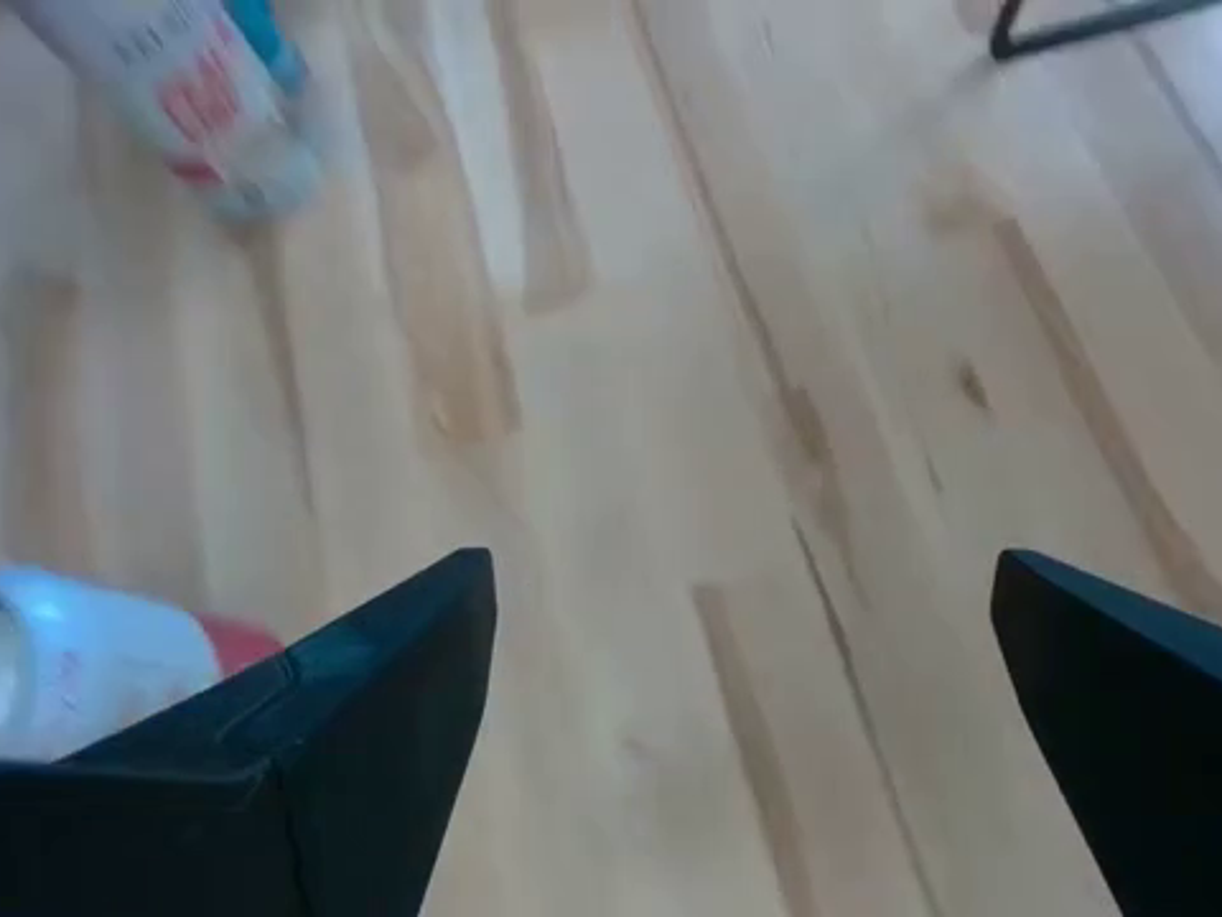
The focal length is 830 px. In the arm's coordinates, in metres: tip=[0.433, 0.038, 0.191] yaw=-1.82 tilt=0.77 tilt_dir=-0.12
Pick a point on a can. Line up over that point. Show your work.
Can: at (34, 658)
Spot straight below the gripper: (787, 727)
Error right in the image: about -0.170 m
Error up in the image: about 0.004 m
Image right, in the arm's axes = (cos(yaw), sin(yaw)) = (cos(-1.82), sin(-1.82)) = (-0.247, -0.969)
Image up, in the arm's axes = (-sin(yaw), cos(yaw)) = (0.969, -0.247)
Move = error right * image right + error up * image up = -0.170 * (-0.247, -0.969) + 0.004 * (0.969, -0.247) = (0.046, 0.164) m
New position = tip + move = (0.433, 0.038) + (0.046, 0.164) = (0.479, 0.202) m
Length of the move = sqrt(0.046^2 + 0.164^2) = 0.170 m
Already lined up (within 0.02 m)? 0.170 >= 0.02, so no
